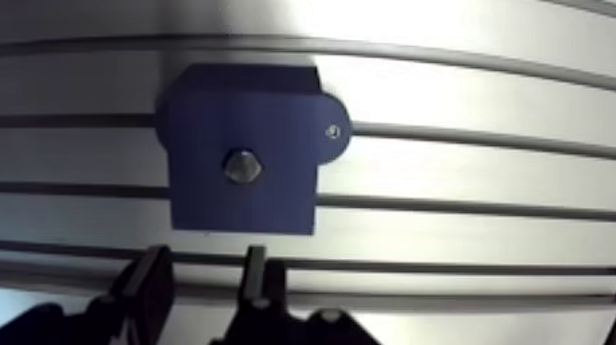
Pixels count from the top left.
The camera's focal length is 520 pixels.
The spot at pixel 12,23 appears at a camera distance of 11.0 inches.
The 3D distance between the spot at pixel 277,202 and the spot at pixel 12,23 comes to 8.2 inches.
The distance between the lens and the spot at pixel 522,78 is 11.9 inches.
The spot at pixel 518,62 sits deeper in the scene than the spot at pixel 226,87, by 2.5 inches.
A string stretched from the spot at pixel 522,78 to the spot at pixel 58,188 would measure 12.6 inches.
Looking at the spot at pixel 130,338 and the spot at pixel 58,188, the camera sits closer to the spot at pixel 130,338.
Along the camera's viewing axis, the spot at pixel 277,202 is 10.0 inches out.
The spot at pixel 130,338 and the spot at pixel 518,62 are 11.0 inches apart.
